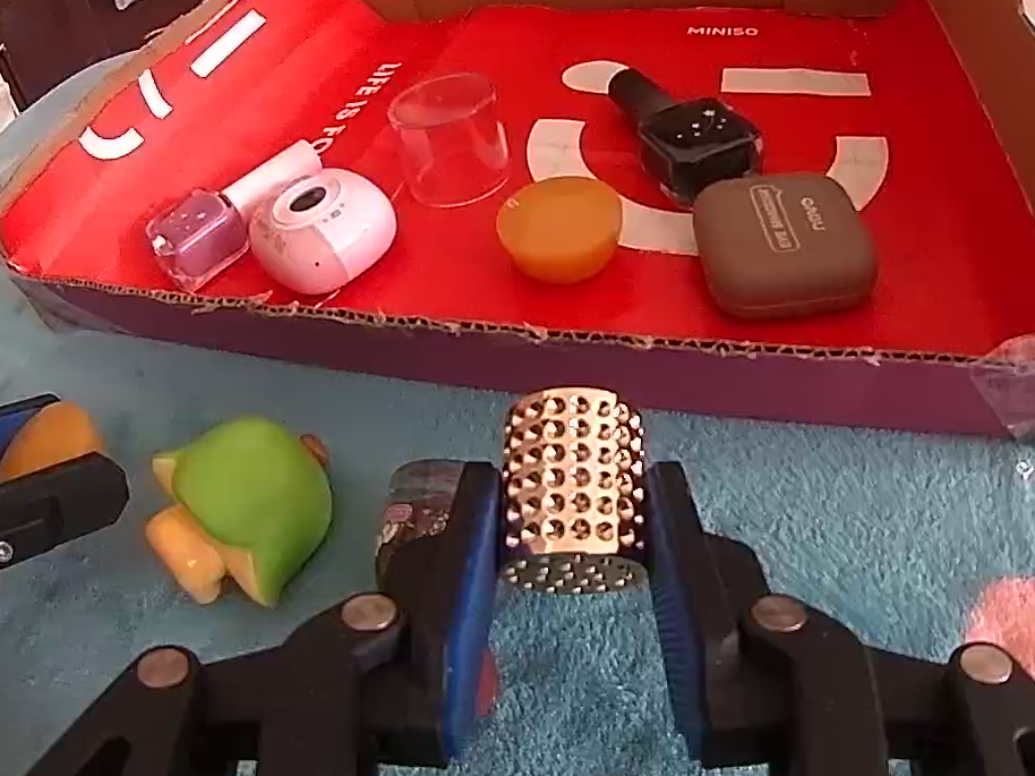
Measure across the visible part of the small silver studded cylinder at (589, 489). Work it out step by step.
True size ≈ 2.3 cm
Edges: (504, 489), (644, 489)
Apparent size = 644 - 504 = 140 px
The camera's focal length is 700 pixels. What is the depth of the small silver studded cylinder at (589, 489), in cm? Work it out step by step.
Depth = focal length * true size / apparent size = 700 * 2.3 / 140 = 11.5 cm
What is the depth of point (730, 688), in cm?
7.1
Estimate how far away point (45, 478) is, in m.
0.12
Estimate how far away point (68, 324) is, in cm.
23.9
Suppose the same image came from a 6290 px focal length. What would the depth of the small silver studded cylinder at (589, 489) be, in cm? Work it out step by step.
Depth = focal length * true size / apparent size = 6290 * 2.3 / 140 = 103.3 cm
